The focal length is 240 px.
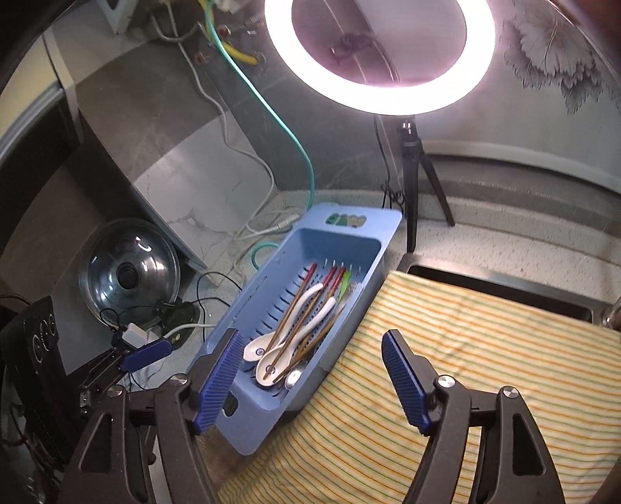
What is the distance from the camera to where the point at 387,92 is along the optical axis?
216 millimetres

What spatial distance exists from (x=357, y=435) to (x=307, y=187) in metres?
0.536

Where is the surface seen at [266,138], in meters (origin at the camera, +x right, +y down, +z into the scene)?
(-0.108, -0.312, 0.503)

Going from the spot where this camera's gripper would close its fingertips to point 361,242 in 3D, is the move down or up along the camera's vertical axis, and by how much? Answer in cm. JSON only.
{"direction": "up", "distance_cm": 7.6}

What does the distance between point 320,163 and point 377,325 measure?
1.200 ft

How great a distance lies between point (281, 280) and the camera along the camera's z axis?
41.2cm

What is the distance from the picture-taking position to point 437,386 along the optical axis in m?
0.068

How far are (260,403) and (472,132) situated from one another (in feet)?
1.666

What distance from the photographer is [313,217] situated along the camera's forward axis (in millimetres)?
420

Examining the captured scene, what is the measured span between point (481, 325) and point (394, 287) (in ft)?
0.428

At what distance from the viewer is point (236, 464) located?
9.68 inches

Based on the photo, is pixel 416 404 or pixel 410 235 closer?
pixel 416 404

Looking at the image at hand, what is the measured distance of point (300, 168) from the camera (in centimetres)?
53.5

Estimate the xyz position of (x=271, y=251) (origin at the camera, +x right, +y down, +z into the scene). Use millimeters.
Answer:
(-95, -43, 561)

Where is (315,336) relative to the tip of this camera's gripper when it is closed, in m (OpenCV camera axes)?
(0.005, 0.064, 0.220)

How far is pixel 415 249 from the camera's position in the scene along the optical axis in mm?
388

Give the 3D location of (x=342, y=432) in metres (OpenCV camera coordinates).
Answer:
(0.034, 0.180, 0.219)

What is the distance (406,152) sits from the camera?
28.5cm

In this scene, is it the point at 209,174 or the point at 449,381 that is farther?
the point at 209,174

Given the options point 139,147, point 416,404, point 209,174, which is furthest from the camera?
point 209,174

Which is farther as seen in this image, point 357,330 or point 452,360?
point 357,330

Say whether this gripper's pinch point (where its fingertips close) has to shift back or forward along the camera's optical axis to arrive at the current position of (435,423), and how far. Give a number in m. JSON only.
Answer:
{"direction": "back", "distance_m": 0.073}

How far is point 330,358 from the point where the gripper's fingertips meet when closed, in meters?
0.165

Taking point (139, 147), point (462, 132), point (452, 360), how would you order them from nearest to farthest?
point (452, 360)
point (462, 132)
point (139, 147)

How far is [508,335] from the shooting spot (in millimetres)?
200

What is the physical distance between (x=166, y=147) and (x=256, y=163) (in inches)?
9.73

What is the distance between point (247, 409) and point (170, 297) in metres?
0.481
